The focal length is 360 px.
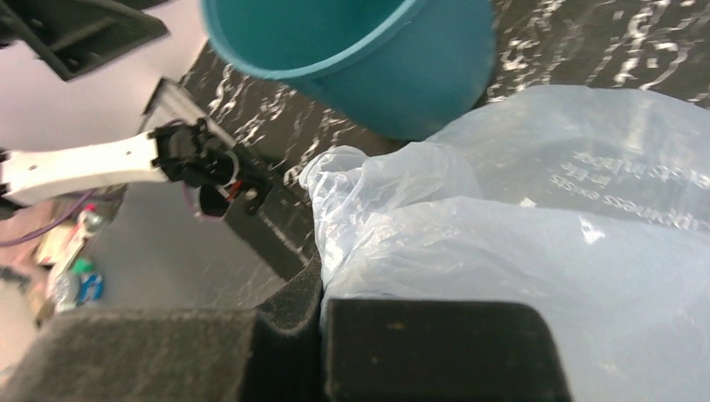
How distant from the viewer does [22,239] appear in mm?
865

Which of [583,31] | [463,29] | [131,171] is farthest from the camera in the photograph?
[131,171]

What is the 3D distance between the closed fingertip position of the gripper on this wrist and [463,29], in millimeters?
241

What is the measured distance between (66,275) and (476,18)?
0.971 metres

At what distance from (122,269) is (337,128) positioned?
595 millimetres

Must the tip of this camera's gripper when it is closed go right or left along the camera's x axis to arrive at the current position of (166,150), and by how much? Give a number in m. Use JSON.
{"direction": "left", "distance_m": 0.269}

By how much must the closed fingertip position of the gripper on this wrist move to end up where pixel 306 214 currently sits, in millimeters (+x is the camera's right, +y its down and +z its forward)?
(-71, -2, 428)

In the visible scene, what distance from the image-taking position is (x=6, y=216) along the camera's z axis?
1.650 ft

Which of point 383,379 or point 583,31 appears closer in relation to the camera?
point 383,379

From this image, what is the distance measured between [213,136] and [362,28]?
1.022 feet

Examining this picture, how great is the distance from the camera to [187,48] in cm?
79.1

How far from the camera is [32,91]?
0.637m

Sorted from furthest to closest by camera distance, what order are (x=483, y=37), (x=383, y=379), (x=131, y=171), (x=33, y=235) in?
(x=33, y=235) → (x=131, y=171) → (x=483, y=37) → (x=383, y=379)

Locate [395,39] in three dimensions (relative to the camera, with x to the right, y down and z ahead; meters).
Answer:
(0.027, -0.113, 0.247)

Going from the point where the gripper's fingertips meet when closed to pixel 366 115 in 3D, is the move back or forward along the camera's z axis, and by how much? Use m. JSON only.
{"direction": "forward", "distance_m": 0.213}

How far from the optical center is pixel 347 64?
246mm

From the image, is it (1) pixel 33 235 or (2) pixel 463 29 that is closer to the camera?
(2) pixel 463 29

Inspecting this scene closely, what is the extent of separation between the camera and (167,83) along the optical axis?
79.7cm

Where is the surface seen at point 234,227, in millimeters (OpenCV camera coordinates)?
(-216, 40, 644)

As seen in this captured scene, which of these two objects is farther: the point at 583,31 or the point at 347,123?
the point at 347,123

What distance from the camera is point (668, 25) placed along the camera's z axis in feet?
1.263

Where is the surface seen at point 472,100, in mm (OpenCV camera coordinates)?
(139, -124, 429)

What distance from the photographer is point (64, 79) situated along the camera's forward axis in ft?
0.894

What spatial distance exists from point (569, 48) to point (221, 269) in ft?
2.032

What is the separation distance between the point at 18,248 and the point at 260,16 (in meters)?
0.934

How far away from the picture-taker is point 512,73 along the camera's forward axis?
45.4 centimetres

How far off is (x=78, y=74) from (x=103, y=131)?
588 mm
